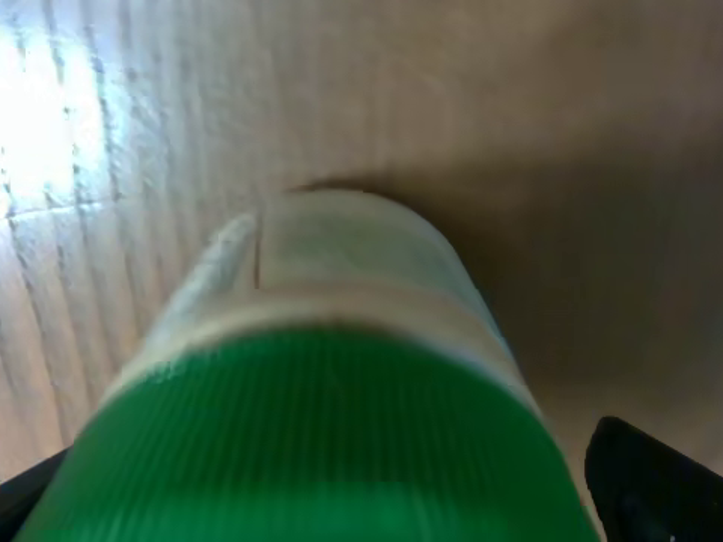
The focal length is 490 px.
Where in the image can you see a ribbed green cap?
(320, 438)

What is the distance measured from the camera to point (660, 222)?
0.376 ft

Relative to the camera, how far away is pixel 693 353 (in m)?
0.13

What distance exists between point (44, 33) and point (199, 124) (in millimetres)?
33

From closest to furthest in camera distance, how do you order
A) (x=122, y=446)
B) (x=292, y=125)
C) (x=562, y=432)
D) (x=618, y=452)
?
(x=122, y=446) → (x=618, y=452) → (x=292, y=125) → (x=562, y=432)

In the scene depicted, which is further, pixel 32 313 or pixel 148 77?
pixel 32 313

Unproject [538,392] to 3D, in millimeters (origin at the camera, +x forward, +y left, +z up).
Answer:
(134, -49, -33)

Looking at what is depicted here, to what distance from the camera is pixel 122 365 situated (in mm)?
128

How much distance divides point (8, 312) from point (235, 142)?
7.3 cm

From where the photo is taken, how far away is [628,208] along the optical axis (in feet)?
0.37

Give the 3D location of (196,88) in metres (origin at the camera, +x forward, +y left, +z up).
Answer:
(0.101, 0.034, 0.038)

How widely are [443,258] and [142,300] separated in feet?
0.24

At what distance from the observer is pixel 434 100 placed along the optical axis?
0.337 feet

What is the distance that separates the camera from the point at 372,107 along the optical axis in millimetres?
103

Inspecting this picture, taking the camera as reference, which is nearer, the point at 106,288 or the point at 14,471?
the point at 106,288

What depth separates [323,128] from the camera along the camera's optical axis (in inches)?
4.12

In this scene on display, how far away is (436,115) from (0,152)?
9.4cm

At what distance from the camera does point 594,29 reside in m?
0.10
